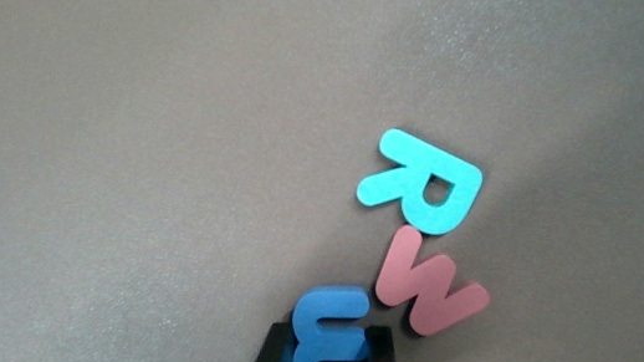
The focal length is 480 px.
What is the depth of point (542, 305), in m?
0.156
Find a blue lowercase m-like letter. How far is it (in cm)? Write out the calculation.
Position in the image: (333, 340)
Endpoints: (296, 345), (367, 345)
Size in the image = 367 - 296 = 71 px
Physical size ~ 2.2 cm
Distance from the camera = focal length * physical size / size in the image = 480 * 2.2 / 71 = 14.9 cm
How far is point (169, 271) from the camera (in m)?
0.161
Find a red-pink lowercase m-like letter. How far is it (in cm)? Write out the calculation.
Position in the image: (432, 289)
Endpoints: (387, 255), (461, 319)
Size in the image = sqrt((461 - 387)**2 + (319 - 255)**2) = 98 px
Physical size ~ 3.1 cm
Distance from the camera = focal length * physical size / size in the image = 480 * 3.1 / 98 = 15.2 cm
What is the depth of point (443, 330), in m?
0.157
